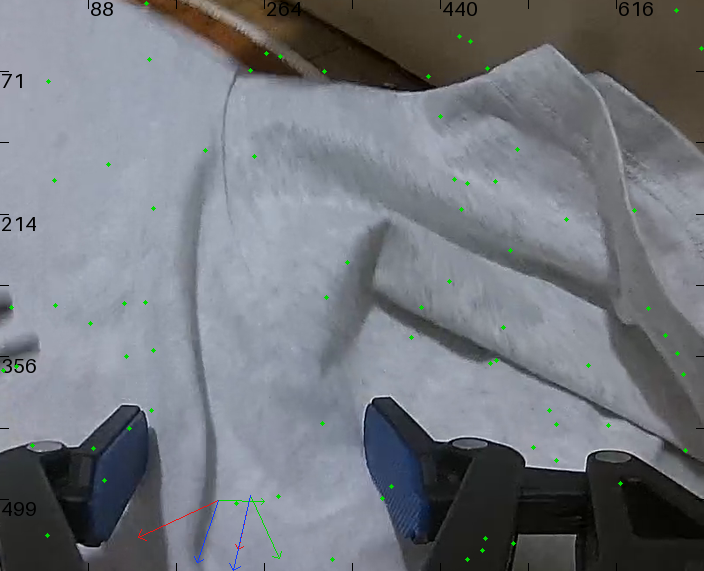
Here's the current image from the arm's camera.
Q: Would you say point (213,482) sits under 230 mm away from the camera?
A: yes
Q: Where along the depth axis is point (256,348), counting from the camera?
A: 172 mm
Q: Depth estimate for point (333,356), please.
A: 176 mm
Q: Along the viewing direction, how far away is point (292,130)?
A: 216 mm
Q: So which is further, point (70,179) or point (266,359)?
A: point (70,179)
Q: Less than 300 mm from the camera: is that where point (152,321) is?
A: yes
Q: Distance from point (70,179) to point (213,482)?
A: 130 mm
